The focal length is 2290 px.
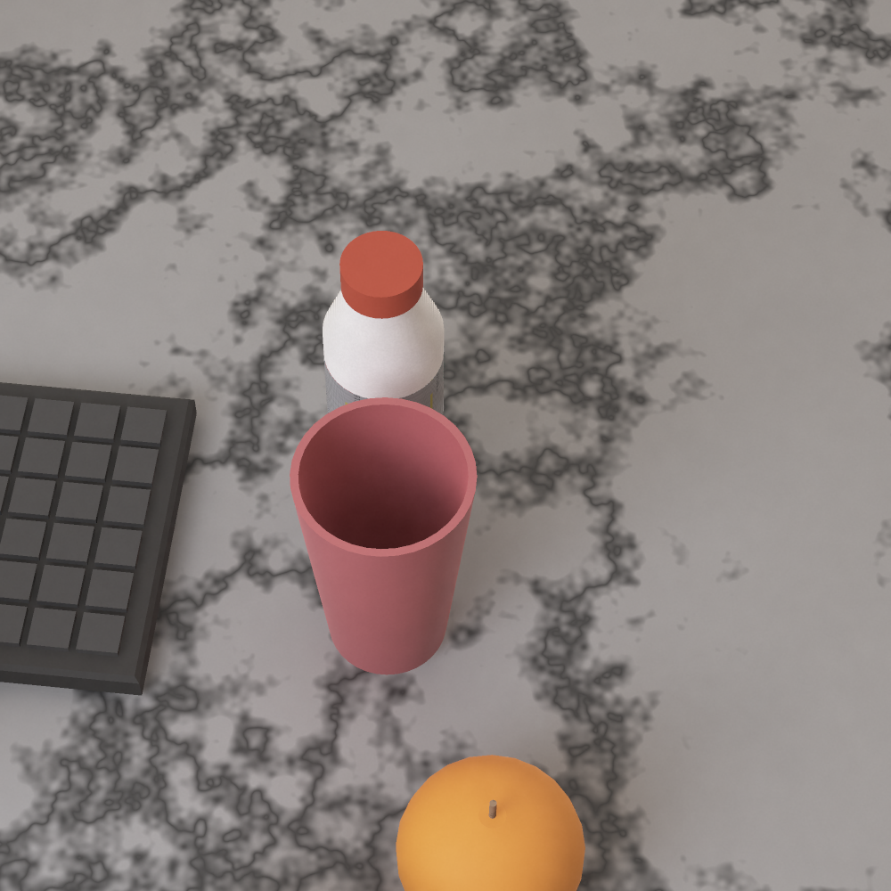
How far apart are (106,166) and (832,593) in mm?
372

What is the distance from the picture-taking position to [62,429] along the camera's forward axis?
924mm

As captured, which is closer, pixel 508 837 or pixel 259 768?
pixel 508 837

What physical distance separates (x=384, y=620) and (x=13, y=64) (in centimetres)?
36.5

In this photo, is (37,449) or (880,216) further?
(880,216)

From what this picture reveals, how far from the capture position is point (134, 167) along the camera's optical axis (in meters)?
1.019

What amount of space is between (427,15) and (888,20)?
0.215 m

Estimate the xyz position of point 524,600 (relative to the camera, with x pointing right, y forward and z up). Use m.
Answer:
(0.031, 0.903, -0.061)

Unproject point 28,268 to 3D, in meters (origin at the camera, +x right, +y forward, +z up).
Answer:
(-0.180, 0.989, 0.076)

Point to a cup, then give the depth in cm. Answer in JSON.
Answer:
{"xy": [384, 502], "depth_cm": 86.8}

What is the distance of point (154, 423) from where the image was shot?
3.038 feet

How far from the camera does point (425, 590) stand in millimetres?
823

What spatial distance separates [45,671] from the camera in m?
0.870

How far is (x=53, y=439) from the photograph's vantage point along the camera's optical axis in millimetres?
925

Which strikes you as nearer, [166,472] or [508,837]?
[508,837]

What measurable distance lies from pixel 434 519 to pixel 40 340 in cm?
21.0

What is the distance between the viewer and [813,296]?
38.73 inches

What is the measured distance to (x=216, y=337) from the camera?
970mm
